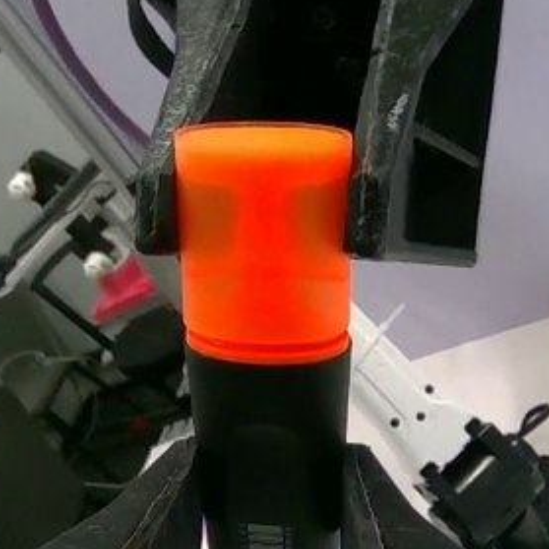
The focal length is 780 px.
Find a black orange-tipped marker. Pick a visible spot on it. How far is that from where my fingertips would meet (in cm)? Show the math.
Where the fingertips would meet: pixel (272, 458), depth: about 14.9 cm
Black orange-tipped marker: pixel (260, 187), depth: about 11.0 cm
Ahead = object depth - fingertip depth = 11.0 - 14.9 = -3.9 cm
Right of the fingertips: about 0.0 cm
Down from the fingertips: about -4.3 cm
Distance = sqrt(ahead^2 + right^2 + down^2) = sqrt((-3.9)^2 + 0.0^2 + (-4.3)^2) = 5.8 cm
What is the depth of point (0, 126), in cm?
229.9
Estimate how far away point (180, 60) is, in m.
0.140
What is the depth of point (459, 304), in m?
0.853
